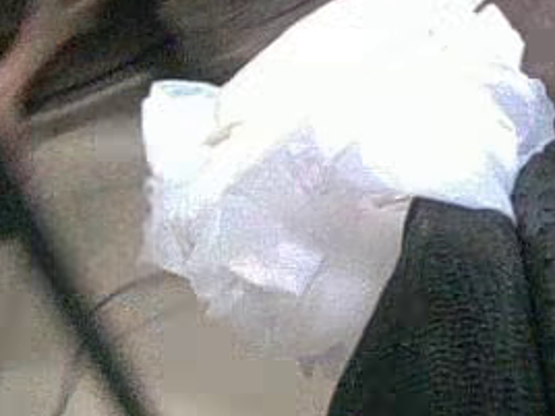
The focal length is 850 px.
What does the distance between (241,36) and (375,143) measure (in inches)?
31.31

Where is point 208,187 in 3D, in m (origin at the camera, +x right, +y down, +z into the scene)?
(-0.009, -0.003, 0.119)

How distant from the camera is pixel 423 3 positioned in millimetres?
122

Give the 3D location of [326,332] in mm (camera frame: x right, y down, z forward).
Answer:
(7, 17, 117)

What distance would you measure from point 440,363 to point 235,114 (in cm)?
6.4

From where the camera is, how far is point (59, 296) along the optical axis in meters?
0.71

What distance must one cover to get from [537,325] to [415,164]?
2.9cm

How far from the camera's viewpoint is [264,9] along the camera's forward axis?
2.922 feet

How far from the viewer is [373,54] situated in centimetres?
10.8

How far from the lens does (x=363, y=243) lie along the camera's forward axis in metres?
0.10

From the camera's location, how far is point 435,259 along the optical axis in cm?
7.2

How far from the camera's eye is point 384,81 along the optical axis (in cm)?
10.3

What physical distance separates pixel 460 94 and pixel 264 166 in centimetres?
2.7

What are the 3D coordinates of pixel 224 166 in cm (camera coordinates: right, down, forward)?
(-0.7, -0.6, 11.6)

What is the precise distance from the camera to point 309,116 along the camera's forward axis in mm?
106

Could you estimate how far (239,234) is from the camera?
0.382 feet
